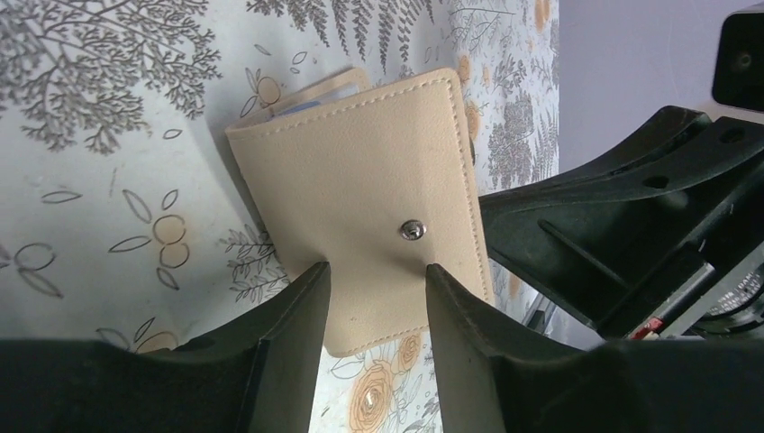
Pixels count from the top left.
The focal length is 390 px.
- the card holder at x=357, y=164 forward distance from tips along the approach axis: 14 mm.
